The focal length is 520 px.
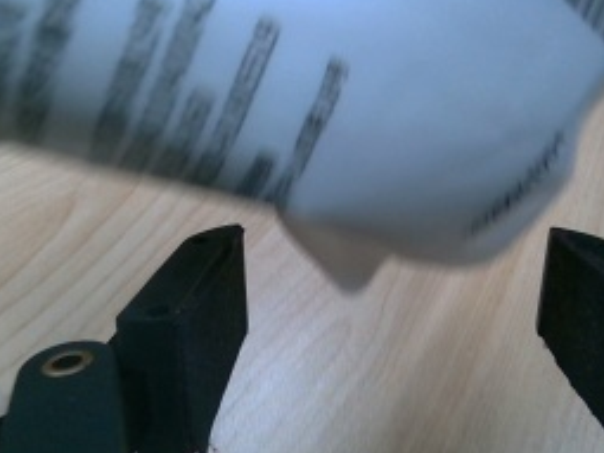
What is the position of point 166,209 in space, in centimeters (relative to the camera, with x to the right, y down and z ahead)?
(-5.4, -0.7, 21.5)

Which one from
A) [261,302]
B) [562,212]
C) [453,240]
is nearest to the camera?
[453,240]

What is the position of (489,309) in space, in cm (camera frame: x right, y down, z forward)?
(6.5, 2.9, 17.2)

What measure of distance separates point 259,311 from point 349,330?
0.030 m

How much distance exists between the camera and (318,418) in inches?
5.58

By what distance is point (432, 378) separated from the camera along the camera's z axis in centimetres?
15.1

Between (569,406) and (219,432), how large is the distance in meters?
0.100

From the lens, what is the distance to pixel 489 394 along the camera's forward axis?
14.7 centimetres

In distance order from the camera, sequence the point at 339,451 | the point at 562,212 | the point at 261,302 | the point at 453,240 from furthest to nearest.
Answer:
the point at 562,212, the point at 261,302, the point at 339,451, the point at 453,240

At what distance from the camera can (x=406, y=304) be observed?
0.571 ft

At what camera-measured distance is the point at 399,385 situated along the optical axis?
149 mm

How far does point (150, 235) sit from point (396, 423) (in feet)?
0.380

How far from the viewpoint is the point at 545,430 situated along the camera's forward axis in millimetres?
138

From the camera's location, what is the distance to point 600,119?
11.19 inches

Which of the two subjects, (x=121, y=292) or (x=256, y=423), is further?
(x=121, y=292)

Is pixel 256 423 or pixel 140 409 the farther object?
pixel 256 423

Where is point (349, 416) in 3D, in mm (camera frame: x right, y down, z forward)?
(13, 53, 142)

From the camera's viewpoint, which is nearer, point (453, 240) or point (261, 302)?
point (453, 240)

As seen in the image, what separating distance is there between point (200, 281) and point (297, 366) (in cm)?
8.3

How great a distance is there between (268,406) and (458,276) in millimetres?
84

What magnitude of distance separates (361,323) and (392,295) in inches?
0.67

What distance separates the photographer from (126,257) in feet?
0.630

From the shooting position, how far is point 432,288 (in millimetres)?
180
